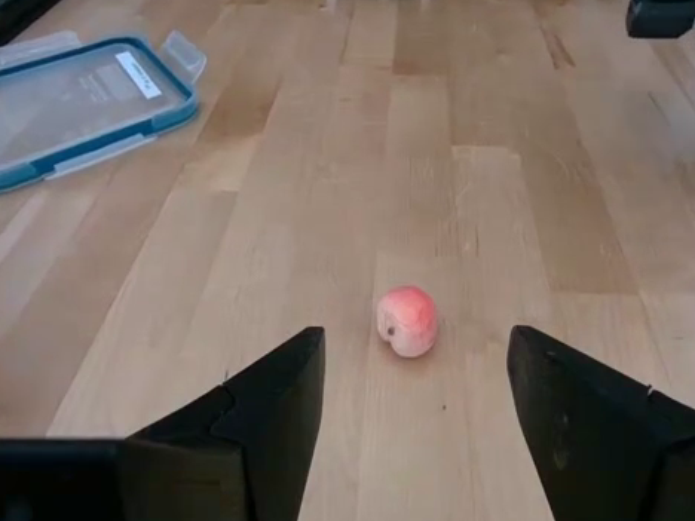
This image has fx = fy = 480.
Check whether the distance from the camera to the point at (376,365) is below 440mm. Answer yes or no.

Yes

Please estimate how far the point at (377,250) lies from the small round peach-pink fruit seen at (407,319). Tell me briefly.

Somewhere around 69mm.

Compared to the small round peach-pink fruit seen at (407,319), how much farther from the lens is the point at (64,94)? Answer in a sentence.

The point at (64,94) is farther by 186mm.

